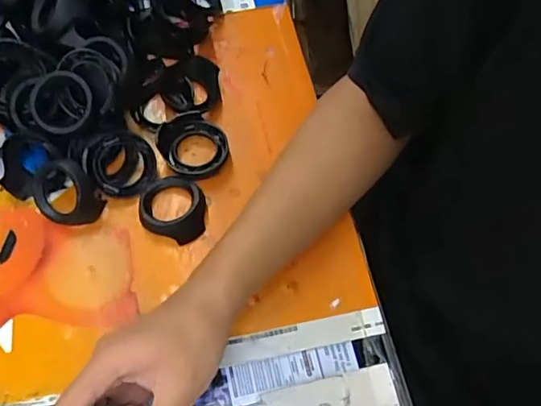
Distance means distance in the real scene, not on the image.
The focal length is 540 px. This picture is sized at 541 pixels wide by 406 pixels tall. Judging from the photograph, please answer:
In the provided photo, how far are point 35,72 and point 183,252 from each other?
0.22 meters

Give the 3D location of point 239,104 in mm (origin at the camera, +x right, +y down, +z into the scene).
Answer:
(-32, -102, 553)

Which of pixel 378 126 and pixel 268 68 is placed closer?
pixel 378 126

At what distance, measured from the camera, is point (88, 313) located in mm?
467

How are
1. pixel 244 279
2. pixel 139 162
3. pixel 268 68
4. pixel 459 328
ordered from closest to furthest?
pixel 244 279, pixel 459 328, pixel 139 162, pixel 268 68

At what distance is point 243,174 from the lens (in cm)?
52.2

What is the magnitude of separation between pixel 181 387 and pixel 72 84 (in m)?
0.29

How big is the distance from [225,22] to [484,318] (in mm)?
405

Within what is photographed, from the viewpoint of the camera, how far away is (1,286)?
471 millimetres

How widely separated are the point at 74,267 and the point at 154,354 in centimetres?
15.7

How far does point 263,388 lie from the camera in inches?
17.54

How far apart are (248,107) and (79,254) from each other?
0.22m

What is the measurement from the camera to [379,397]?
449mm

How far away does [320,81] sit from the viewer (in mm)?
940

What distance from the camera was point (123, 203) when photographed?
1.663 feet

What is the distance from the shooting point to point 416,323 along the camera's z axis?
1.791ft

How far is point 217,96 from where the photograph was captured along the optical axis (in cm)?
55.7

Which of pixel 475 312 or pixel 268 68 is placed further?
pixel 268 68

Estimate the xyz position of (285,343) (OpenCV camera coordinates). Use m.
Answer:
(0.013, 0.121, 0.461)

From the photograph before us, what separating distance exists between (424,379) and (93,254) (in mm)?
349

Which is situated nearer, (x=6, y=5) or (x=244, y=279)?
(x=244, y=279)

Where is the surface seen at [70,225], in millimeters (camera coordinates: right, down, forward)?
(-185, 21, 494)

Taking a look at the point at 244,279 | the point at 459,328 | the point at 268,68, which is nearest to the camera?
the point at 244,279
